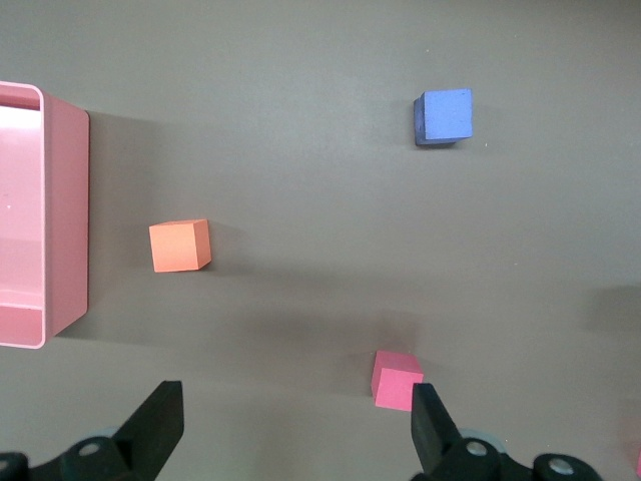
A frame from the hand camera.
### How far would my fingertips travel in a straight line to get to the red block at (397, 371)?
40.6 centimeters

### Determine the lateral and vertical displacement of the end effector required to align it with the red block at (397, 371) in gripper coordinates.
11.2 centimeters right / 14.5 centimeters down

